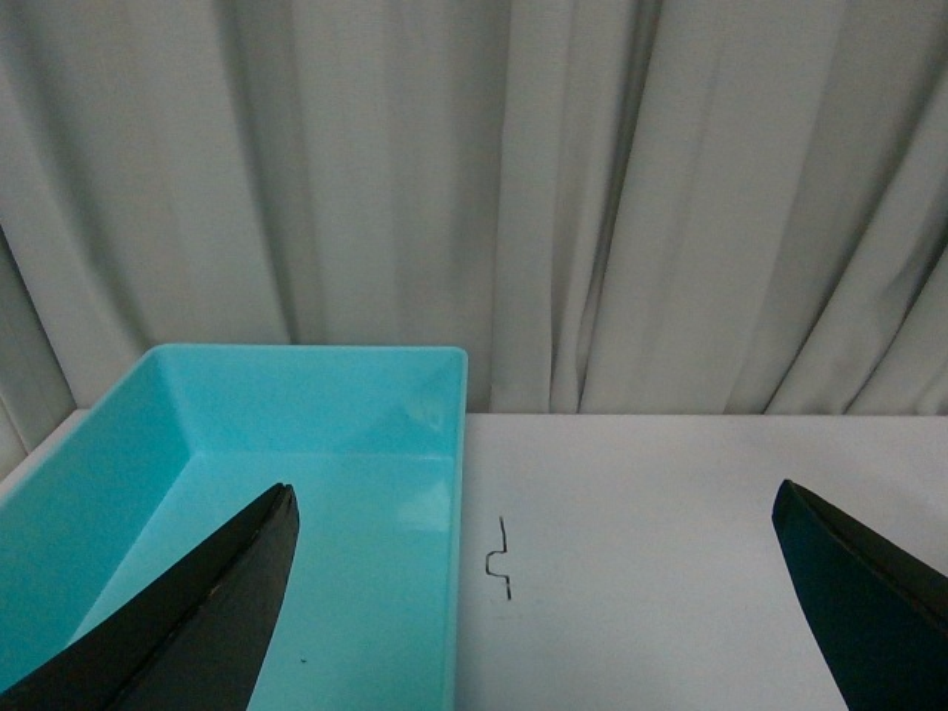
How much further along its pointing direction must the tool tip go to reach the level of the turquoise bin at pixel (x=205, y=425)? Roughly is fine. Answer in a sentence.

Ignoring sideways offset, the turquoise bin is ahead of the fingertips along the tool axis by 32 centimeters.

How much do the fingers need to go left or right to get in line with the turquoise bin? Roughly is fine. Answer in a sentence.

The lateral move that lines the hand up with the turquoise bin is 23 centimeters left.

